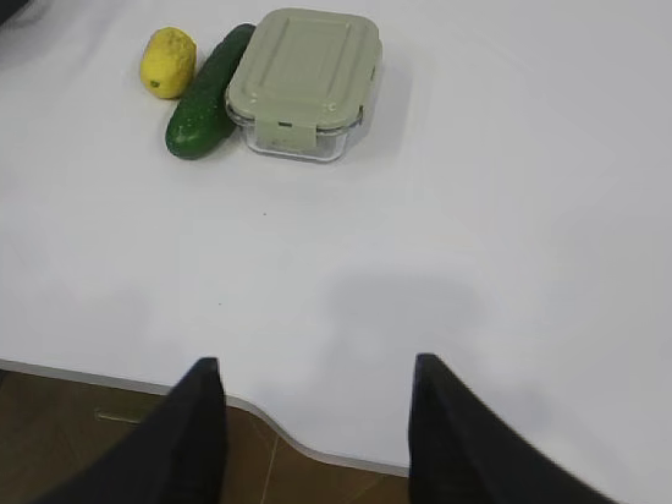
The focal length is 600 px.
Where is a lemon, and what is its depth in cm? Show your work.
Location: (166, 61)
Edges: (153, 94), (184, 32)
Size in the image = √((184 - 153)² + (94 - 32)²) = 69 px
True size ≈ 6.0 cm
Depth = focal length × true size / size in the image = 600 × 6.0 / 69 = 52.2 cm
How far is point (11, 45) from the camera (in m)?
0.572
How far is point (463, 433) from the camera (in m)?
0.087
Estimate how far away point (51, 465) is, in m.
1.029
